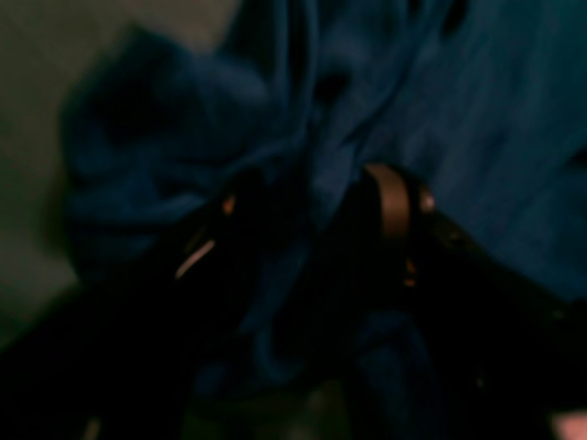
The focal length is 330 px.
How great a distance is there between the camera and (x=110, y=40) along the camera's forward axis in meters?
0.148

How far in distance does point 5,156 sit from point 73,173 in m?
0.033

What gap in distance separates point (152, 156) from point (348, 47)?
8.4 centimetres

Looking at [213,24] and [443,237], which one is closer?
[443,237]

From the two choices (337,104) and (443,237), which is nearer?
(443,237)

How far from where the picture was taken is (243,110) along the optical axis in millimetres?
123

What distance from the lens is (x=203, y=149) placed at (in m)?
0.125

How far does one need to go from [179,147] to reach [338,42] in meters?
0.072

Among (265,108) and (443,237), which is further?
(265,108)

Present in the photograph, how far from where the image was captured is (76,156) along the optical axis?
13.8 cm

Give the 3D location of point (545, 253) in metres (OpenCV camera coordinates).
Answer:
(0.108, 0.014, 0.133)

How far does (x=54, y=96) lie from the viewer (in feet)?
0.483

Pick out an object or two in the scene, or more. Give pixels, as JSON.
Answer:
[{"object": "t-shirt", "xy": [507, 121]}]

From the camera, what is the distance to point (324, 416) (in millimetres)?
133

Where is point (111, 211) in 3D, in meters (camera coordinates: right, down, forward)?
(-0.065, -0.003, 0.126)

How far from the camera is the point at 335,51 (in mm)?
126

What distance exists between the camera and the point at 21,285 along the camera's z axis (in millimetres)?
142

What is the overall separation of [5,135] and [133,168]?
0.064m
